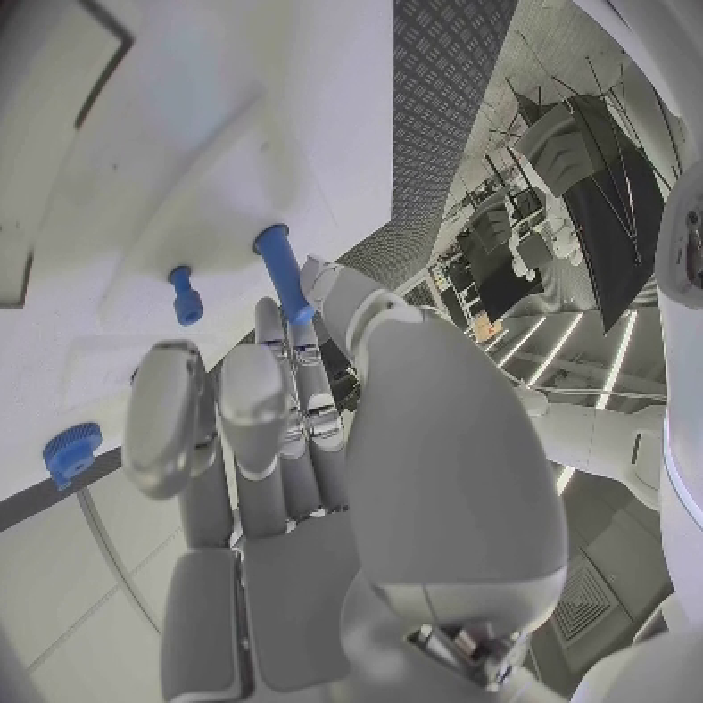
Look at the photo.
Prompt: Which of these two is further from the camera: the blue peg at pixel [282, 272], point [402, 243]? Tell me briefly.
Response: Farther: point [402, 243]

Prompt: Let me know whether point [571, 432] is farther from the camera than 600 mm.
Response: No

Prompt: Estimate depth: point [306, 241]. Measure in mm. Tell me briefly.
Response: Estimated at 158 mm.

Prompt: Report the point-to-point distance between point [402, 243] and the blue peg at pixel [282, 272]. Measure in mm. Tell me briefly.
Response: 235 mm or so.

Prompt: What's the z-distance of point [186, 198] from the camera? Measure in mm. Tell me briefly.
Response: 72 mm or so.

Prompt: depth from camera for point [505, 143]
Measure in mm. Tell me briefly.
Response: I'd say 1400 mm.

